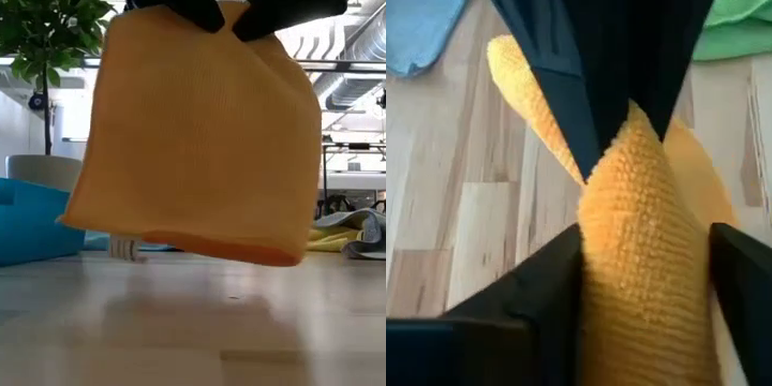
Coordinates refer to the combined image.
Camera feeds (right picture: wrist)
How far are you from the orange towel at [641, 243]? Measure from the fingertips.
0.9 inches.
